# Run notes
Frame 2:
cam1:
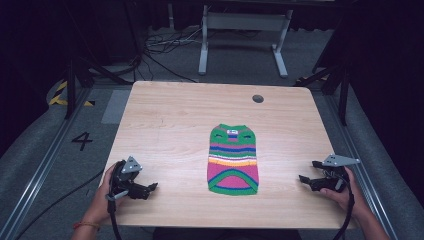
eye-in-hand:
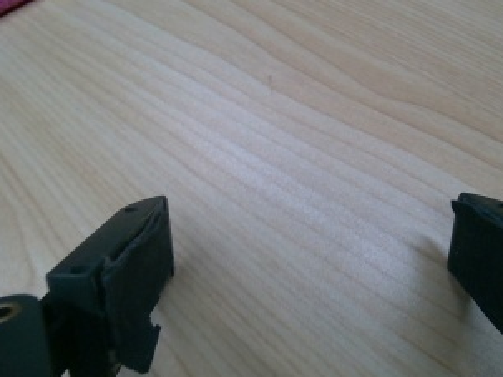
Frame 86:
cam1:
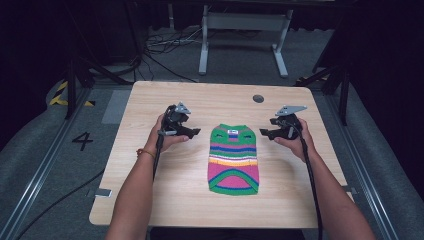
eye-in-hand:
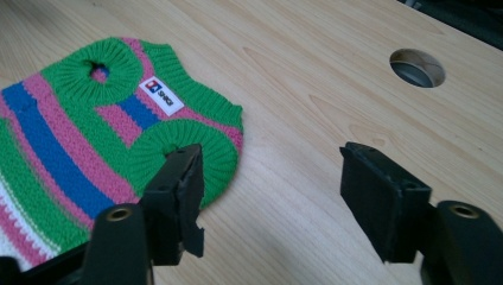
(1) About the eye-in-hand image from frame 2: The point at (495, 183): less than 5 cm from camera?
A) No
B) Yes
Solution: A
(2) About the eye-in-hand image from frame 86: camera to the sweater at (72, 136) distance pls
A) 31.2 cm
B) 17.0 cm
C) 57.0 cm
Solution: B
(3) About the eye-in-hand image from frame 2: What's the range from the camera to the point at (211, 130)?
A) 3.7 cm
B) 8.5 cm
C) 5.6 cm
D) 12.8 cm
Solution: D
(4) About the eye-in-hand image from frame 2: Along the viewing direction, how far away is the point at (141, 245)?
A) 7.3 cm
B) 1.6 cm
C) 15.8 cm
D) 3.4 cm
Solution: A
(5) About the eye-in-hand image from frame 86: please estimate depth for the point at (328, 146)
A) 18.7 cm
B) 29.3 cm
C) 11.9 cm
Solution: A
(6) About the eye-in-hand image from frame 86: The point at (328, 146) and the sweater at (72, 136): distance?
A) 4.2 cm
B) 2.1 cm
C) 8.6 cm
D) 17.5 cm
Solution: D
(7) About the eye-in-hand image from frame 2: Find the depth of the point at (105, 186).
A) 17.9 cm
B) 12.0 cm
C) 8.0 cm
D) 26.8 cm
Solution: B
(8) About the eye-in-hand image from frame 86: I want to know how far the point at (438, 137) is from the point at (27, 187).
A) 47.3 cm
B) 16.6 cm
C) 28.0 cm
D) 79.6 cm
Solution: C
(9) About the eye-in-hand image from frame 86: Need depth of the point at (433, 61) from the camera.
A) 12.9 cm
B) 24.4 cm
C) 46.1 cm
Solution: B
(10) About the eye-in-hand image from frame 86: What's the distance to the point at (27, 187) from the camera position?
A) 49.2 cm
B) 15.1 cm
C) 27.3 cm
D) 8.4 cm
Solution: B
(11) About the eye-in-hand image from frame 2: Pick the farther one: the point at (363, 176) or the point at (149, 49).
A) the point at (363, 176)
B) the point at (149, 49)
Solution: B
